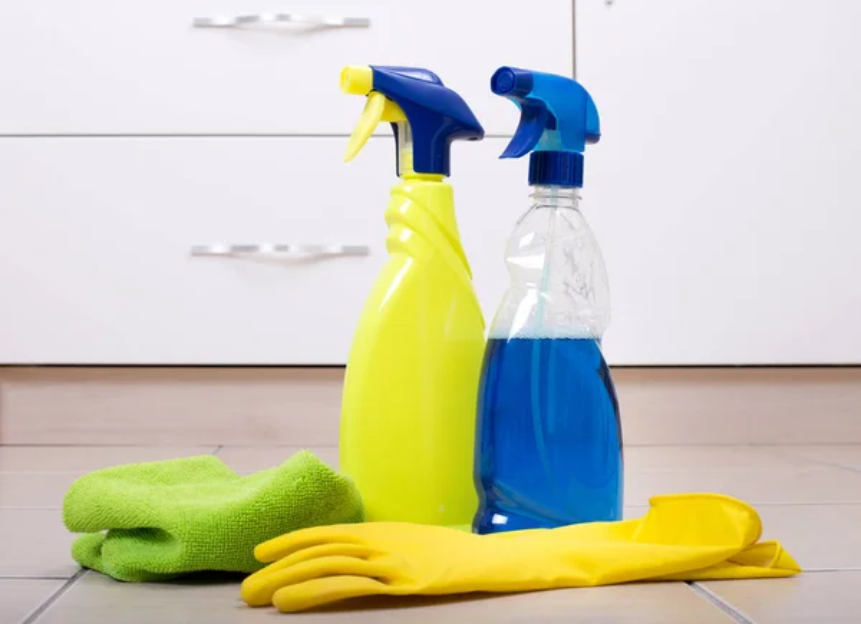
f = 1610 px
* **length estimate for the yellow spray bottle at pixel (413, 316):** 275 mm
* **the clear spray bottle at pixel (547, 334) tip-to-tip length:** 267 mm
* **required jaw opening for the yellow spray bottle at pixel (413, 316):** 74 mm
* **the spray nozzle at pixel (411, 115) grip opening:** 94 mm
